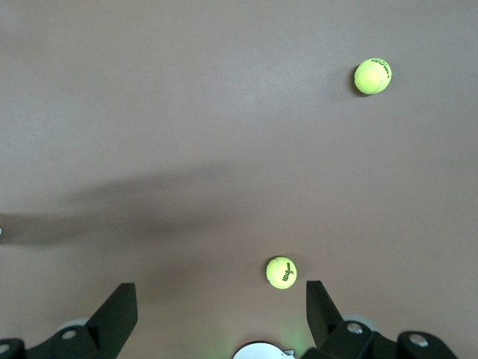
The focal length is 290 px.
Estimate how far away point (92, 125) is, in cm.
61.6
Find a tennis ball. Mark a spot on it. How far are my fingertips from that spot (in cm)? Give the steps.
Where the fingertips would meet: at (221, 286), depth ~ 16.4 cm
Tennis ball: at (372, 76), depth ~ 54.7 cm
Ahead = object depth - fingertip depth = 54.7 - 16.4 = 38.3 cm
Right of the fingertips ~ 26.1 cm
Down from the fingertips ~ -25.8 cm
Straight-line distance = sqrt(ahead**2 + right**2 + down**2) = sqrt(38.3**2 + 26.1**2 + (-25.8)**2) = 53.0 cm
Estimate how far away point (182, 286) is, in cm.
69.8
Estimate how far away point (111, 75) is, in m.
0.595
